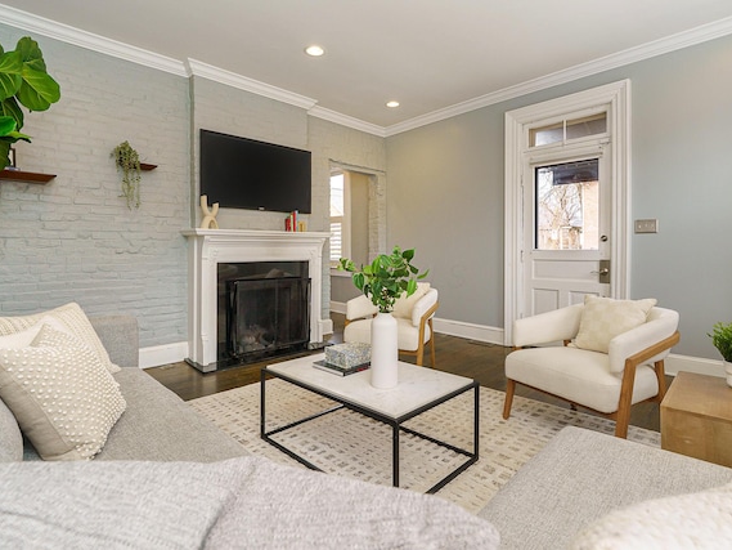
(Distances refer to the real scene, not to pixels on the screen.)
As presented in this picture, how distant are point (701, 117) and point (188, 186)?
441 cm

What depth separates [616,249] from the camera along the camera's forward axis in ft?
11.4

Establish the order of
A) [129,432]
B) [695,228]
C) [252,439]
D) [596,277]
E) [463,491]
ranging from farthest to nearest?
[596,277]
[695,228]
[252,439]
[463,491]
[129,432]

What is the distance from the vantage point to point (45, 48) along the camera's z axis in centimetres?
312

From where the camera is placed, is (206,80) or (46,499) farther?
(206,80)

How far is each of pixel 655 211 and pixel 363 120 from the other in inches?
136

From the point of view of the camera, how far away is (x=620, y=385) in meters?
1.90

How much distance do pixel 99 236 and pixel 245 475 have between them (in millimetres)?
3555

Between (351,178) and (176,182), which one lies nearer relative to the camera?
(176,182)

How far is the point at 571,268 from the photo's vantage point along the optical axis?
12.6 ft

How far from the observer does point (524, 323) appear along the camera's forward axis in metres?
2.48

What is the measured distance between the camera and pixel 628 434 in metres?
2.22

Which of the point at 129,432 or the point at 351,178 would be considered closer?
the point at 129,432

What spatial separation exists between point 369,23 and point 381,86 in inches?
45.0

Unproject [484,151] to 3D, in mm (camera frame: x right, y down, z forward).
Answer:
(1349, -1401, 4463)

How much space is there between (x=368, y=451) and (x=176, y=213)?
112 inches

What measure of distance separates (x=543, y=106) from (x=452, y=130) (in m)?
1.12

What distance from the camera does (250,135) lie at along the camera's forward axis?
13.4 feet

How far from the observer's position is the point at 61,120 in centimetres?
317

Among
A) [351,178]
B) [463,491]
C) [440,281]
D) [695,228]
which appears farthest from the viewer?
[351,178]

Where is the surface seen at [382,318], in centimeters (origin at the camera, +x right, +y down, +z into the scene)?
(8, 21, 188)

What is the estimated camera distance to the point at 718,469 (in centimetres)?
99

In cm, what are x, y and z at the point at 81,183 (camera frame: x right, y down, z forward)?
(-226, -73, 329)
